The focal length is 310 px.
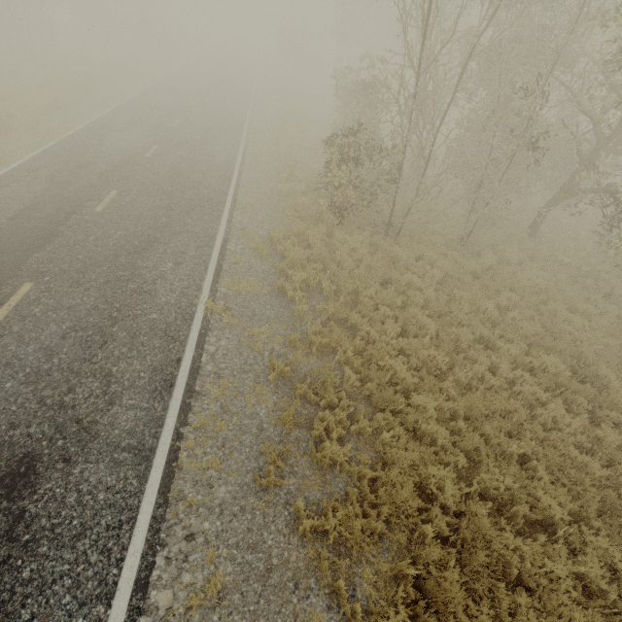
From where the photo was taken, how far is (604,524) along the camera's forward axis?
543 centimetres

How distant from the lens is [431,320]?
8.80 meters

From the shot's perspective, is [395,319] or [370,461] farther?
[395,319]

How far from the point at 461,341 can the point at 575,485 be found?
357 centimetres

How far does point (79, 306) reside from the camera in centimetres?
662

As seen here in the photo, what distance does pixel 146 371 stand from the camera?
588 cm

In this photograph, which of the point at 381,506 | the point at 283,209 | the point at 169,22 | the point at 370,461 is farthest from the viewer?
the point at 169,22

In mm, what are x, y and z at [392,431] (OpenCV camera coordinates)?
(1542, 2281, 5910)

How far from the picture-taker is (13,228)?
8.09 meters

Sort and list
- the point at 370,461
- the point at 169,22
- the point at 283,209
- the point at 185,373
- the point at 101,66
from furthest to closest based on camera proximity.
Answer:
the point at 169,22 > the point at 101,66 > the point at 283,209 > the point at 185,373 > the point at 370,461

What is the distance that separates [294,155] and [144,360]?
13.9 m

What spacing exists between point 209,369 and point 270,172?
11451mm

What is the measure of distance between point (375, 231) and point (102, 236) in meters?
9.27

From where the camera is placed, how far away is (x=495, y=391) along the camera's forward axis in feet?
25.0

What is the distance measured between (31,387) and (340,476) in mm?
5394

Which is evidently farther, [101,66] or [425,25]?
[101,66]

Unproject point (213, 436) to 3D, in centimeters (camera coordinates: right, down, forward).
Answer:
(-170, 219, 542)

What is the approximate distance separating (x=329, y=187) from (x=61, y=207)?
8.60 meters

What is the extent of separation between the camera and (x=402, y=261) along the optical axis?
10.6 metres

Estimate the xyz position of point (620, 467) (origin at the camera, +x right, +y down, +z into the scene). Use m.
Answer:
(6.26, 3.18, 6.29)

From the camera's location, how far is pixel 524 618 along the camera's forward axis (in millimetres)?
4117

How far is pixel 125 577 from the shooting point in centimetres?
384

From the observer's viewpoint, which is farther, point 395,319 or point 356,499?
point 395,319
